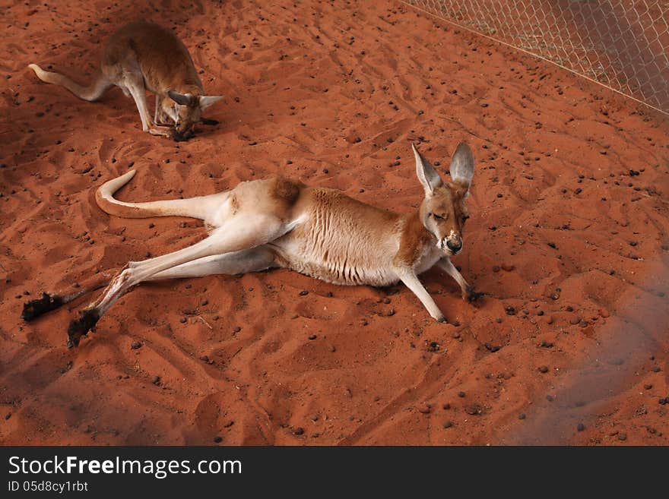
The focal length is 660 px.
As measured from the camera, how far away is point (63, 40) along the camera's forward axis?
7.23 m

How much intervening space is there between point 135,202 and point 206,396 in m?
2.07

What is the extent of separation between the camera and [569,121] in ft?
17.9

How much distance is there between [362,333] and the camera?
3256 mm

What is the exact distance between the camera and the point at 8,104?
5.87 metres

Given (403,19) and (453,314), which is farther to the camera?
(403,19)

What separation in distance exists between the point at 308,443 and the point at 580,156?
3.43m

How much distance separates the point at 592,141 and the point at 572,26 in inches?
73.4

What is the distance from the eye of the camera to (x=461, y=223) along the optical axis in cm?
332

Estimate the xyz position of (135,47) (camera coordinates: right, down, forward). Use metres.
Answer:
(-1.84, -1.87, 6.07)

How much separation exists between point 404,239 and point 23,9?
658cm

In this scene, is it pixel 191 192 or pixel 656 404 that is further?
pixel 191 192

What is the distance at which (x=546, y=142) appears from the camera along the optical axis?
5.19m

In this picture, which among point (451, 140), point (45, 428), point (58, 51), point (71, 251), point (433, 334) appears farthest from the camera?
point (58, 51)

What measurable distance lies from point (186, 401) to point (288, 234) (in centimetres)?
126

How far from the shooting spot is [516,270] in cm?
373

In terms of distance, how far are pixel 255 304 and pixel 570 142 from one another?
3.02 metres

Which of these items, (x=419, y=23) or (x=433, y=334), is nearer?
(x=433, y=334)

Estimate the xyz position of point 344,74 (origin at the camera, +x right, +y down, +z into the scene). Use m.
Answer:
(0.09, -1.75, 6.55)

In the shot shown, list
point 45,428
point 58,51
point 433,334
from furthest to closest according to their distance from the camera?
point 58,51
point 433,334
point 45,428

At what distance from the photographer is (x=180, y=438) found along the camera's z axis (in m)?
2.62

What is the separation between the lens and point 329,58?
6.86m

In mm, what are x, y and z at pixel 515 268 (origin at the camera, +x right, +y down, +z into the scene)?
(1034, 108, 3744)
